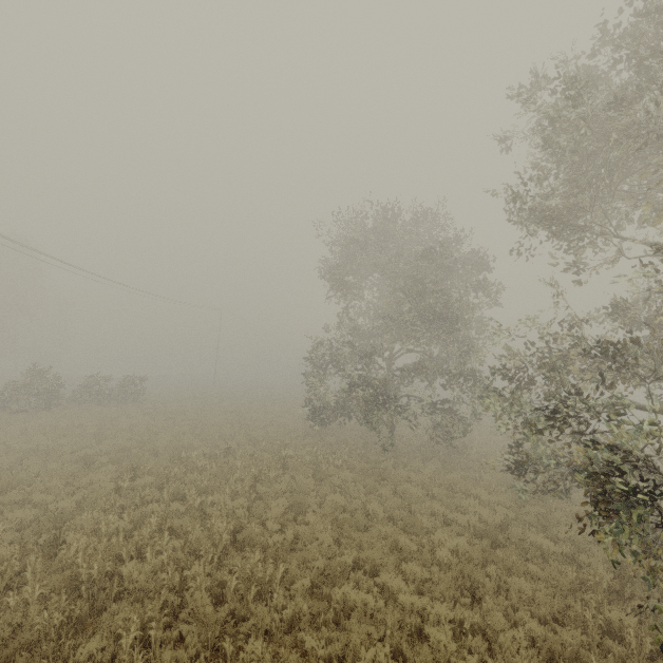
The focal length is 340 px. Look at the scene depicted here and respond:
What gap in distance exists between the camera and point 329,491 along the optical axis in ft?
40.3

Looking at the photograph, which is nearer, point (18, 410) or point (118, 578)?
point (118, 578)

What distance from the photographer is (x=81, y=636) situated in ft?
18.4

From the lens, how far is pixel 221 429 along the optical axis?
73.5 ft

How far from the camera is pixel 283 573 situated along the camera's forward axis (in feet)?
23.9

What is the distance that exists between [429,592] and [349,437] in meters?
14.5

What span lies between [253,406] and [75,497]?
19.7 meters

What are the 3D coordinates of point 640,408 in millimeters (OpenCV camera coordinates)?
(7929, 1976, 8636)

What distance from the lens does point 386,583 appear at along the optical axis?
7.26 m

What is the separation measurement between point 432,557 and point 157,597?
6234mm

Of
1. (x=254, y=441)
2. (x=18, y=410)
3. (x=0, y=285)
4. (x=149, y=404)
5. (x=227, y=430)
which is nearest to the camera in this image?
(x=254, y=441)

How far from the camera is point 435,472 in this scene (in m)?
14.4

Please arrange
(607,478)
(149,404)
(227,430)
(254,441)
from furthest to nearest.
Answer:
(149,404) → (227,430) → (254,441) → (607,478)

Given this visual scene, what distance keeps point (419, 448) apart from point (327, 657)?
1359 centimetres

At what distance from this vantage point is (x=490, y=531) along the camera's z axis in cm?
976

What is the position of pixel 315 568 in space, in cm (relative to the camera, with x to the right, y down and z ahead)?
(-37, 541, 768)

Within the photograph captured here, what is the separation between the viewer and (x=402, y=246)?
19946 millimetres

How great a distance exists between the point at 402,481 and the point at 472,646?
7959 millimetres

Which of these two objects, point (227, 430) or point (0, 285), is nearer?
point (227, 430)

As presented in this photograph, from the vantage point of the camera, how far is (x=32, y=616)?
5.60 m

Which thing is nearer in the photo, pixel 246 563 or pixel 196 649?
pixel 196 649
